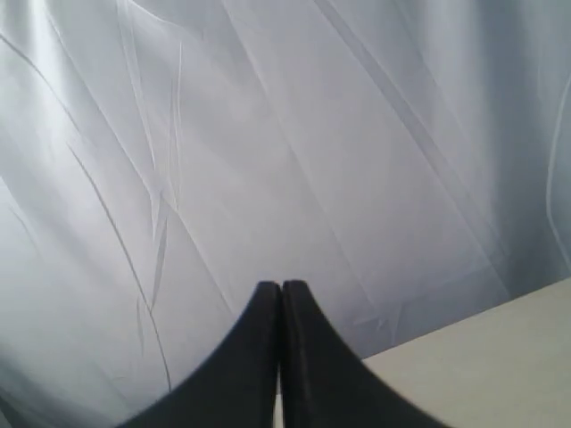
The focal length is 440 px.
Q: Who's farther from the camera here, the spot at (566, 358) or the spot at (121, 28)?
A: spot at (121, 28)
Q: Who's farther from the camera here, the spot at (494, 171) or the spot at (78, 299)?
A: spot at (78, 299)
Q: Who's farther from the camera here, the spot at (442, 197) or the spot at (305, 378)?
A: spot at (442, 197)
Q: Could you check if the spot at (160, 131) is closer to the camera than 40 cm? Write 1 for yes and 0 for no.
A: 0
Q: The spot at (566, 358) and the spot at (78, 299): distance? Use cm. No need to be exact. Leave out the unit.
A: 82
